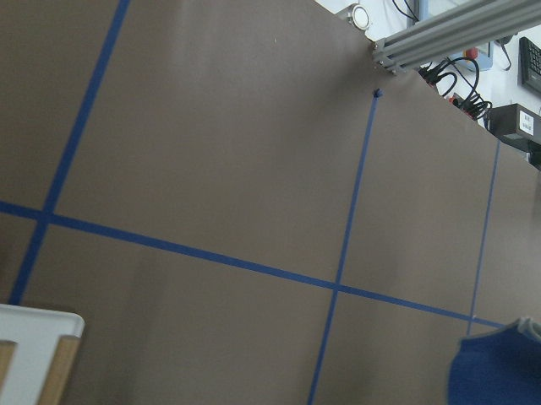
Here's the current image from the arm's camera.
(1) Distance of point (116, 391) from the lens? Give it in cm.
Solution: 41.3 cm
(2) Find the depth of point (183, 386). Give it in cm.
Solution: 45.5 cm
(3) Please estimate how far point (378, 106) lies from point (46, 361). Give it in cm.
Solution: 56.8 cm
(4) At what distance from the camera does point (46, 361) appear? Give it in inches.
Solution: 14.8 in
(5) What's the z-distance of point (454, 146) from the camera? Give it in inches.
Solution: 30.5 in
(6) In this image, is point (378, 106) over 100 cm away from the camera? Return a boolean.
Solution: False
